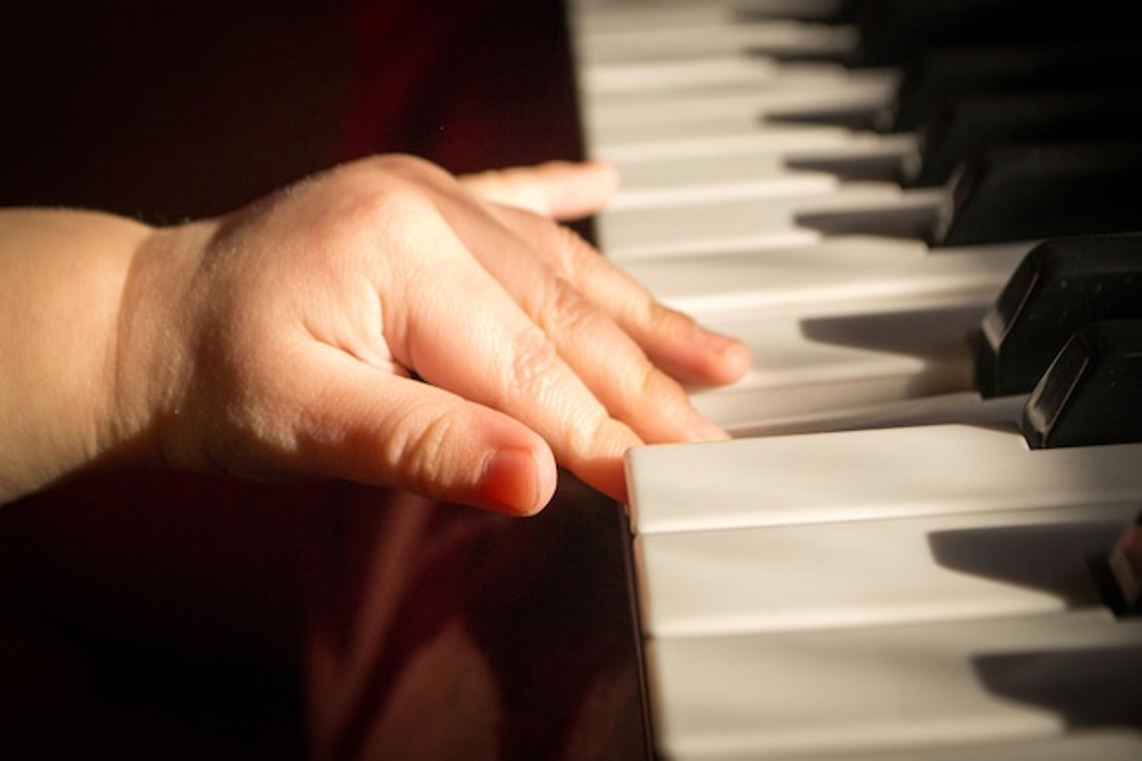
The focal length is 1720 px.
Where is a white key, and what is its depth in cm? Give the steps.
Position in the image: (872, 570)
Opposite edges: (643, 588), (1113, 544)
Apparent size = √((1113 - 643)² + (588 - 544)²) = 472 px
True size ≈ 5.2 cm
Depth = focal length · true size / apparent size = 1720 · 5.2 / 472 = 18.9 cm
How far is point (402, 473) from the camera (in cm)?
22.5
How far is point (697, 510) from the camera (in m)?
0.20
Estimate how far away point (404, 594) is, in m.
0.28
